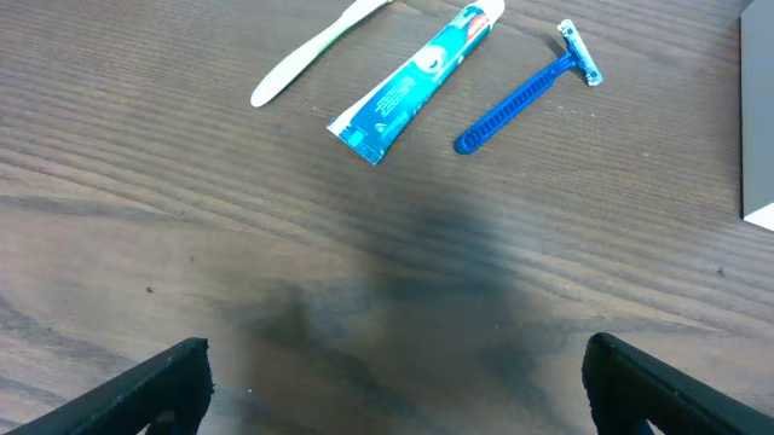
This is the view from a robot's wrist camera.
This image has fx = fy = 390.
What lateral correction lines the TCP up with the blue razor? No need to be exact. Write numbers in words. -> right: twelve centimetres
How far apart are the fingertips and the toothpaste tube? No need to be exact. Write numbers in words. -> fourteen centimetres
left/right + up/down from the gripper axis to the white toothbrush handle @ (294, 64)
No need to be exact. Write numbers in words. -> left: five centimetres, up: five centimetres
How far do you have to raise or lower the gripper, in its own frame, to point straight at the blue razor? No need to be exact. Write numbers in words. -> up: five centimetres
